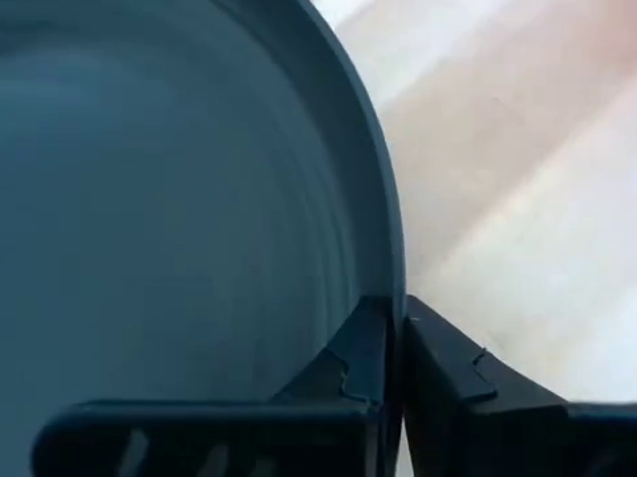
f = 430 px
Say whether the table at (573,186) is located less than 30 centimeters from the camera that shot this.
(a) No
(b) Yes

b

